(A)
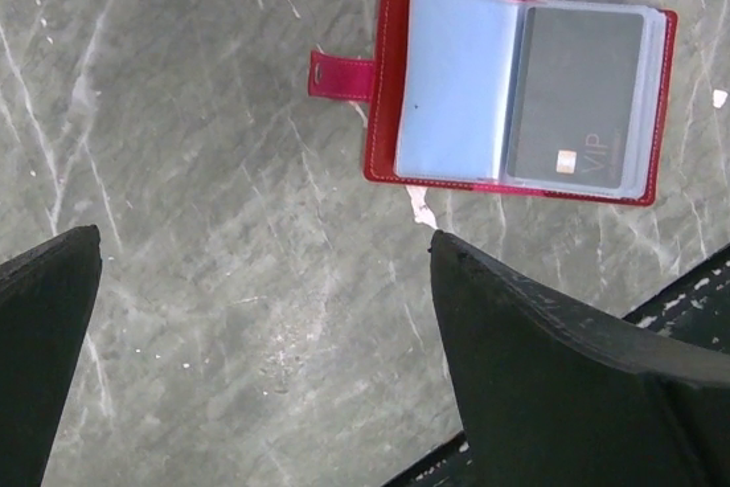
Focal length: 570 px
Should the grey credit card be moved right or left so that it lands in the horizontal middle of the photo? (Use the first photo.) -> left
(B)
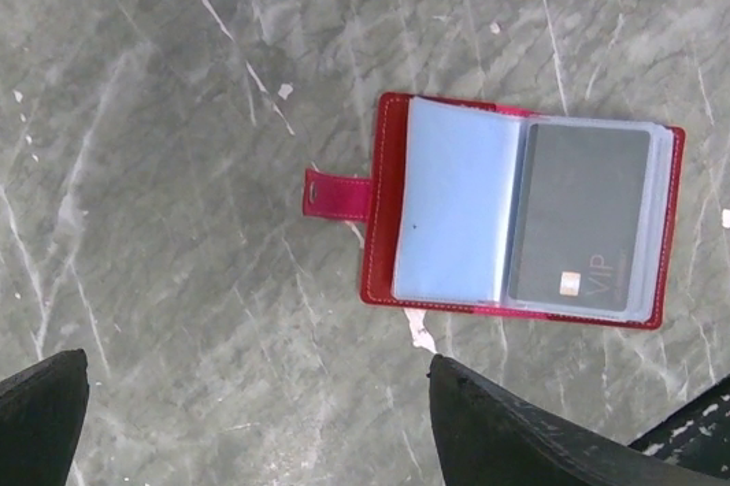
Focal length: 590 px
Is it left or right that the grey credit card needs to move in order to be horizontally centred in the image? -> left
